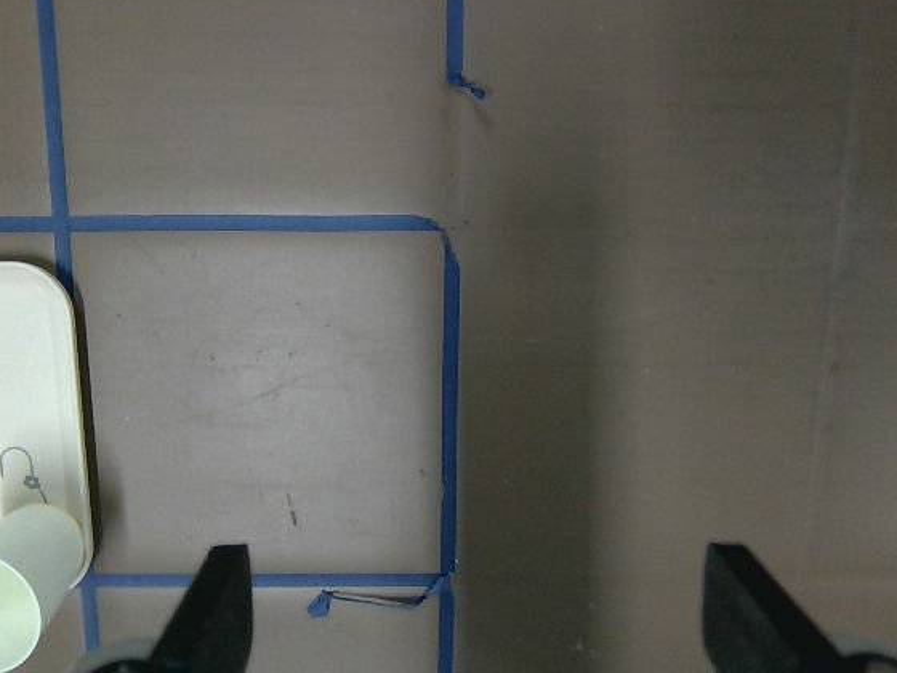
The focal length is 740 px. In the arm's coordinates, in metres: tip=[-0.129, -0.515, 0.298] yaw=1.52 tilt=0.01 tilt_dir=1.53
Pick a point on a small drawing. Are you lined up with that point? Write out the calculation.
Small drawing: at (4, 481)
Going straight down, the gripper lands at: (444, 327)
Offset right in the picture ≈ -0.287 m
Offset up in the picture ≈ -0.098 m
Picture right, in the arm's axes = (cos(yaw), sin(yaw)) = (cos(1.52), sin(1.52)) = (0.051, 0.999)
Picture up, in the arm's axes = (-sin(yaw), cos(yaw)) = (-0.999, 0.051)
Move = offset right × picture right + offset up × picture up = -0.287 × (0.051, 0.999) + (-0.098) × (-0.999, 0.051) = (0.083, -0.292) m
Goal = tip + move = (-0.129, -0.515) + (0.083, -0.292) = (-0.046, -0.807) m
Distance to move = √(0.083² + (-0.292)²) = 0.304 m
Lined up (within 0.02 m)? 0.304 ≥ 0.02, so no
